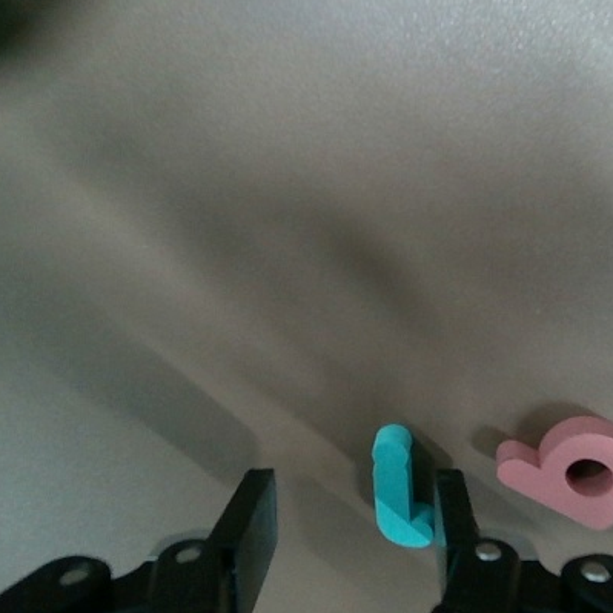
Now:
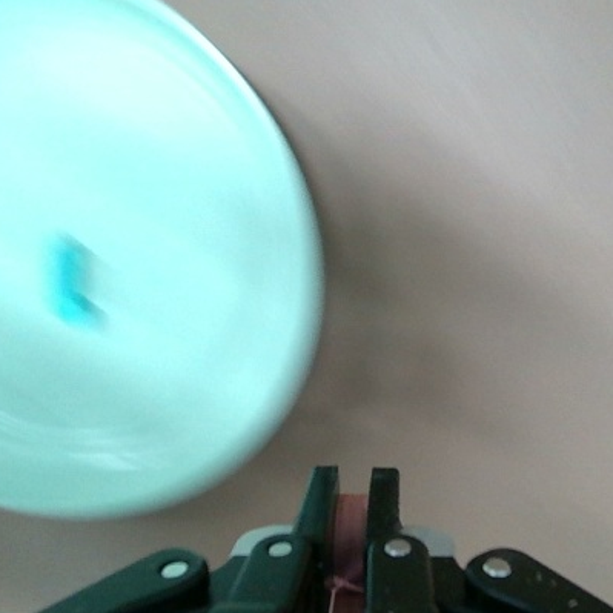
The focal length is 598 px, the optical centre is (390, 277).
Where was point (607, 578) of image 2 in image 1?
out of view
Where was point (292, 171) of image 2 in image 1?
out of view
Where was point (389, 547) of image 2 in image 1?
on the gripper
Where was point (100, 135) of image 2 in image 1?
out of view
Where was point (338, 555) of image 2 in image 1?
on the gripper
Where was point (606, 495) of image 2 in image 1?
out of view
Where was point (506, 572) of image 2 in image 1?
on the gripper
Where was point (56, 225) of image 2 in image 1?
out of view
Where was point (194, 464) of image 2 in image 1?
out of view
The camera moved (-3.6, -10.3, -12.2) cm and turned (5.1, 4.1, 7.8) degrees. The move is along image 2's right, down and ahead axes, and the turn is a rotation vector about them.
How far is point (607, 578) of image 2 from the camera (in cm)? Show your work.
Match in image 1: out of view, so can't triangulate
Depth by eye: about 26.6 cm
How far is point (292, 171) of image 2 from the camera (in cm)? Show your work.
Match in image 1: out of view, so can't triangulate
Depth by eye: about 20.0 cm
